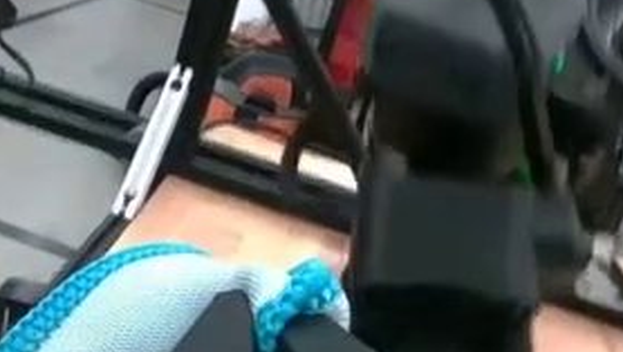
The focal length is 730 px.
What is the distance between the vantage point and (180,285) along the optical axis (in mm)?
105

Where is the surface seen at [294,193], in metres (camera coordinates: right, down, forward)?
(-0.019, 0.017, 0.700)

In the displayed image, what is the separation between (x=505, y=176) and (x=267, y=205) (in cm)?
44.9

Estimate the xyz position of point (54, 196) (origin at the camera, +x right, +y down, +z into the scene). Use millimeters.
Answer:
(-783, 61, 2122)

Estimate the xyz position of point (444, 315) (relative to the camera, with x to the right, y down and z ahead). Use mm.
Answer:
(39, 43, 232)

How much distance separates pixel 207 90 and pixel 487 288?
48.1cm

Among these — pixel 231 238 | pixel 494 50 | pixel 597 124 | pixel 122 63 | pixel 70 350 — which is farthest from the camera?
pixel 122 63

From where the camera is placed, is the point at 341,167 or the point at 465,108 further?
the point at 341,167

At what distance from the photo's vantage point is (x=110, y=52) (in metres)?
3.295

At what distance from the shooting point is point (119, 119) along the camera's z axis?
71.9 cm

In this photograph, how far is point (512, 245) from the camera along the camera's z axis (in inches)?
9.21

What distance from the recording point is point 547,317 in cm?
69.0

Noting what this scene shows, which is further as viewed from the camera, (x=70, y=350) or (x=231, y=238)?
(x=231, y=238)

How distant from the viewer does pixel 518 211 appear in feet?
0.797

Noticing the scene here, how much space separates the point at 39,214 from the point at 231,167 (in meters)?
1.470

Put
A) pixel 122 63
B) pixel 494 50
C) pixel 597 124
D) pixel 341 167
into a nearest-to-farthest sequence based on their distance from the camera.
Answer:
pixel 494 50, pixel 597 124, pixel 341 167, pixel 122 63

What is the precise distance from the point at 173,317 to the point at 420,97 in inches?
6.34

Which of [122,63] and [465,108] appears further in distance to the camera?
[122,63]

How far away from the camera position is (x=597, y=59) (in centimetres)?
30.3

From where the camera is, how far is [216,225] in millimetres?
634

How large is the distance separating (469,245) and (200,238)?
0.394m

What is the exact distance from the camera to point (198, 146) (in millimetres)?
729

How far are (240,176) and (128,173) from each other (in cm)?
12.9
